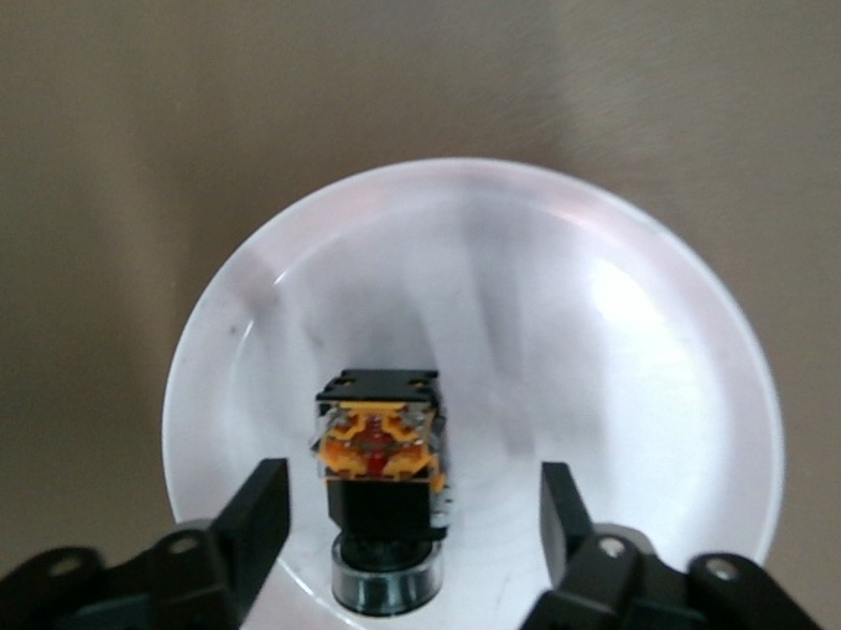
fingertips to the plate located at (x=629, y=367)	7.2 centimeters
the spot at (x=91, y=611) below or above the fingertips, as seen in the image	below
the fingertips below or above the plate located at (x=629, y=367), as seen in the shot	below
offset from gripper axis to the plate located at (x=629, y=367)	right 6.3 centimeters; up 3.3 centimeters
